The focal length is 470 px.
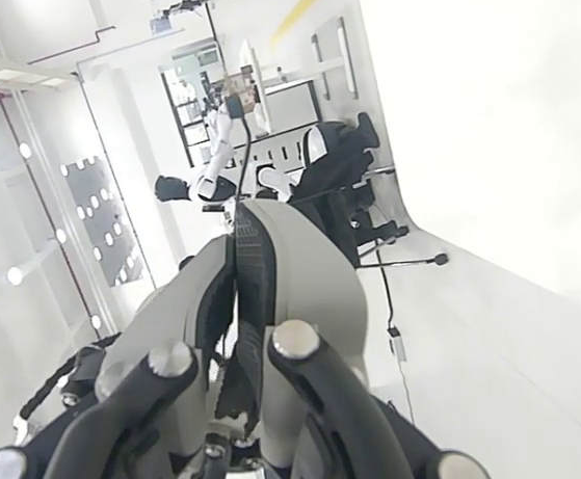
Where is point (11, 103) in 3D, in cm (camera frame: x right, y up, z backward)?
(-453.8, 220.1, -689.4)

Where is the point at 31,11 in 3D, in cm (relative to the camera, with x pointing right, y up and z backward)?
(-387.9, 338.8, -634.3)

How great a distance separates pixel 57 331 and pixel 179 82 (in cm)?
410.5

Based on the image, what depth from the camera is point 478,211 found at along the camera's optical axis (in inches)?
19.90

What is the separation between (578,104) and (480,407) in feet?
8.42

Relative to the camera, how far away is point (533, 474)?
7.334 ft

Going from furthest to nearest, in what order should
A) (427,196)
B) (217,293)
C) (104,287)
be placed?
(104,287), (427,196), (217,293)

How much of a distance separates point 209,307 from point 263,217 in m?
0.03

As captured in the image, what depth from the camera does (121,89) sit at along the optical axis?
22.558 ft

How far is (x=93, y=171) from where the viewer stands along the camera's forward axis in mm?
7086

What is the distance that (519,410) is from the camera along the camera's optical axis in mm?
2193

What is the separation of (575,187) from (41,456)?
38.4cm

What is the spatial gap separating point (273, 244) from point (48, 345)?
22.624 ft

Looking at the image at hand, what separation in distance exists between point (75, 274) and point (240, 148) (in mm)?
4865

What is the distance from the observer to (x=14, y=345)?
5362 millimetres

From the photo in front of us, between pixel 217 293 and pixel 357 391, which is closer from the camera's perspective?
pixel 357 391

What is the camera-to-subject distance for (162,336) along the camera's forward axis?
9.3 centimetres

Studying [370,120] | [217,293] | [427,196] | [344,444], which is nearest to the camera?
[344,444]

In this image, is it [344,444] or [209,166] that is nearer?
[344,444]

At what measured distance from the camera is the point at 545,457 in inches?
82.38

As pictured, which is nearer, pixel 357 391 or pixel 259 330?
pixel 357 391

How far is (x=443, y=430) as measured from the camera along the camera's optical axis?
10.797ft

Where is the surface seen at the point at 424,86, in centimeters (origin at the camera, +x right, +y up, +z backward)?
(14.5, 17.2, -53.8)
